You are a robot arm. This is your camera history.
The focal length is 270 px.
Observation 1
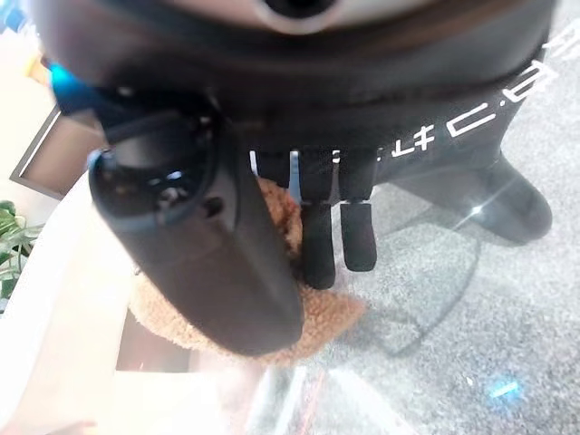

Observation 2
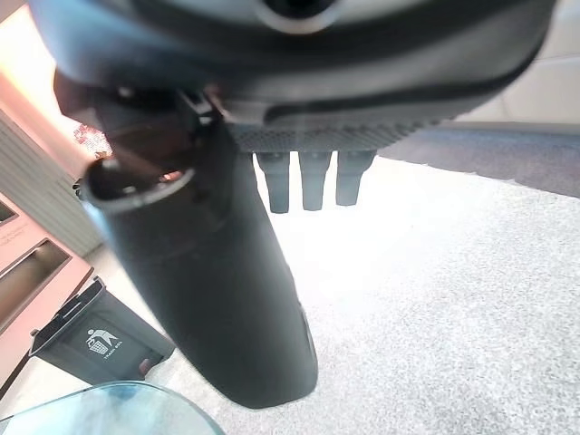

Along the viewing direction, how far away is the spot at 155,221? about 2.1in
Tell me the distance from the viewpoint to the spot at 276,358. about 2.9in
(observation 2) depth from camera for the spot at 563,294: about 15.4in
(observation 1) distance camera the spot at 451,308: about 17.3in
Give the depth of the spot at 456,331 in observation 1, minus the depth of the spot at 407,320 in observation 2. -3.4in
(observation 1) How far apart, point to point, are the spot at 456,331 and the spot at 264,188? about 17.9in
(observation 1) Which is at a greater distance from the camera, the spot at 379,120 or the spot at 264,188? the spot at 264,188
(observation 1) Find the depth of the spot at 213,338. about 2.9in
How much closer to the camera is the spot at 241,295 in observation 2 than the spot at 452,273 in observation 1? 15.4in
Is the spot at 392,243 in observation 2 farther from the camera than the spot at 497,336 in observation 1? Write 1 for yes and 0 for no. 1
